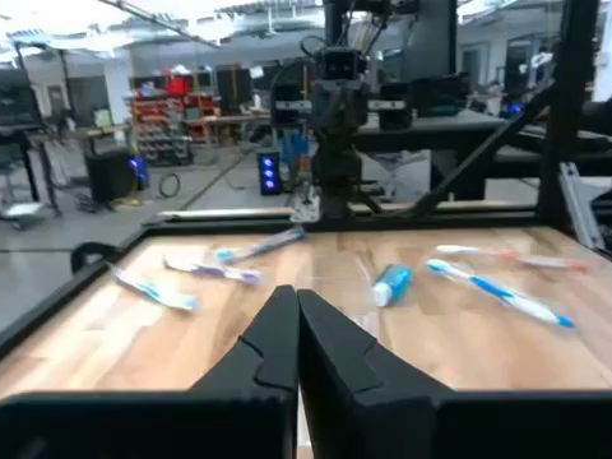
Prompt: State whether the white cap appears left or right of the gripper.
Response: Right.

Prompt: In the image from the wrist camera, what shift lines the gripper up on the toothbrush at x=529, y=306?
Response: 22.9 cm to the right, then 12.8 cm down.

Prompt: Measured only along the gripper's pointing direction, how far away from the fingertips is the toothbrush at x=529, y=306?
Response: 22.1 cm.

Prompt: tcp to the white cap along the approach axis, how far
Response: 25.2 cm.

